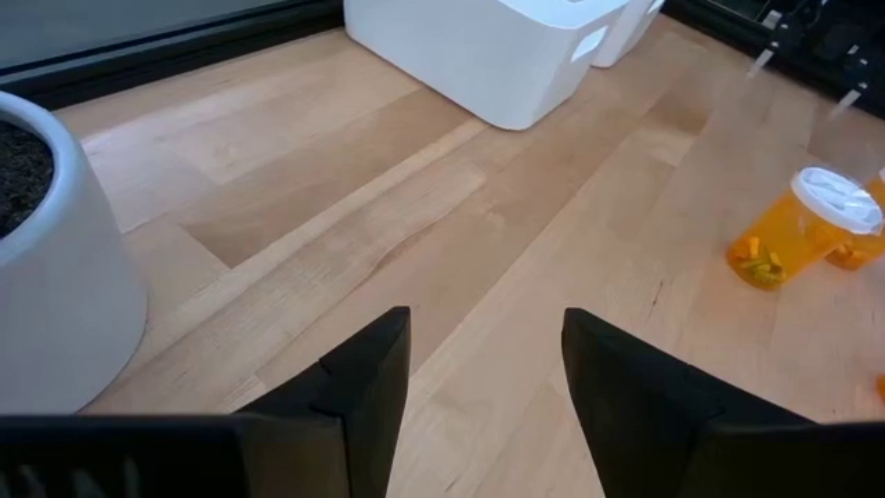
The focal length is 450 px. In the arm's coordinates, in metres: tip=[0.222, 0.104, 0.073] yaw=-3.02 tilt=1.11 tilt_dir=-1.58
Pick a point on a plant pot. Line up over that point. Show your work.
Plant pot: at (72, 285)
Where the gripper would land: (418, 448)
Error right in the picture ≈ -0.112 m
Error up in the picture ≈ 0.019 m
Picture right, in the arm's axes = (cos(yaw), sin(yaw)) = (cos(-3.02), sin(-3.02)) = (-0.993, -0.121)
Picture up, in the arm's axes = (-sin(yaw), cos(yaw)) = (0.121, -0.993)
Move = error right * picture right + error up * picture up = -0.112 * (-0.993, -0.121) + 0.019 * (0.121, -0.993) = (0.114, -0.005) m
Target = tip + move = (0.222, 0.104) + (0.114, -0.005) = (0.336, 0.099) m
Distance to move = sqrt(0.114^2 + (-0.005)^2) = 0.114 m
Lined up before moving (within 0.02 m)? 0.114 >= 0.02, so no
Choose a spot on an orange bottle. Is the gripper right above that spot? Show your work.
Orange bottle: at (824, 212)
Where the gripper would land: (418, 448)
Error right in the picture ≈ 0.200 m
Error up in the picture ≈ 0.115 m
Picture right, in the arm's axes = (cos(yaw), sin(yaw)) = (cos(-3.02), sin(-3.02)) = (-0.993, -0.121)
Picture up, in the arm's axes = (-sin(yaw), cos(yaw)) = (0.121, -0.993)
Move = error right * picture right + error up * picture up = 0.200 * (-0.993, -0.121) + 0.115 * (0.121, -0.993) = (-0.185, -0.138) m
Target = tip + move = (0.222, 0.104) + (-0.185, -0.138) = (0.037, -0.034) m
Distance to move = sqrt((-0.185)^2 + (-0.138)^2) = 0.231 m
Lined up (within 0.02 m)? 0.231 >= 0.02, so no
